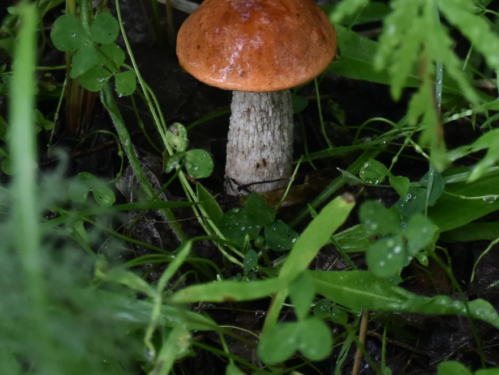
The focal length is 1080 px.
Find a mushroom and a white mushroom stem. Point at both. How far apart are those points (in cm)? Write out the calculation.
Mushroom: pixel (257, 71), depth ≈ 40.4 cm
White mushroom stem: pixel (260, 142), depth ≈ 46.0 cm
Gap across the image ≈ 3.0 cm
Depth gap = 46.0 - 40.4 = 5.6 cm
Total distance = √(gap across the image² + depth gap²) = √(3.0² + 5.6²) = 6.4 cm
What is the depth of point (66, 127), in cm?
47.6
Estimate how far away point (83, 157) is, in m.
0.472
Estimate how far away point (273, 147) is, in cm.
46.0
